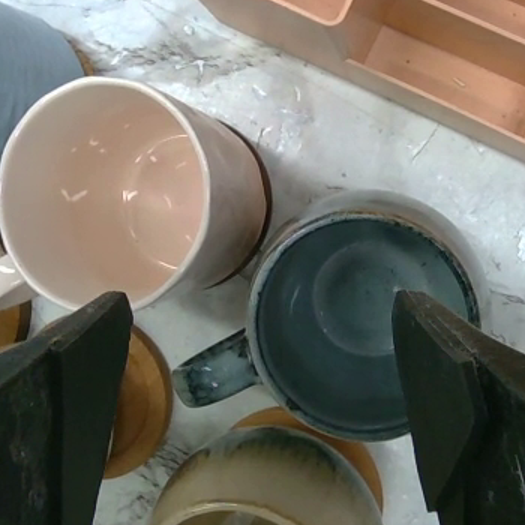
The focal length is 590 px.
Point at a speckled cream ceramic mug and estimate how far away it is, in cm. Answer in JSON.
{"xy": [266, 507], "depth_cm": 20.6}
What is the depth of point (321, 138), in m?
0.30
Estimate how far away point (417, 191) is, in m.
0.29
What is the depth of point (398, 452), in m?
0.29
